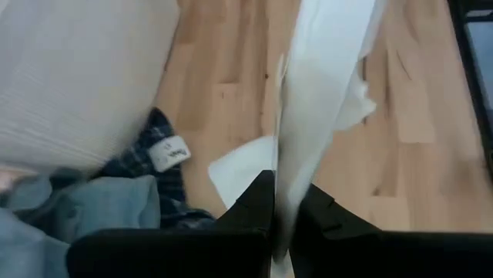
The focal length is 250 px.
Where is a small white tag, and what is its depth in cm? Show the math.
Position in the image: (171, 151)
Endpoints: (161, 140), (175, 165)
Size in the image = sqrt((175 - 161)^2 + (165 - 140)^2) = 29 px
True size ≈ 4.1 cm
Depth = focal length * true size / size in the image = 250 * 4.1 / 29 = 35.3 cm
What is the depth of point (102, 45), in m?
0.278
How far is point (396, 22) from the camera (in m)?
0.395
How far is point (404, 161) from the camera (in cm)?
31.9
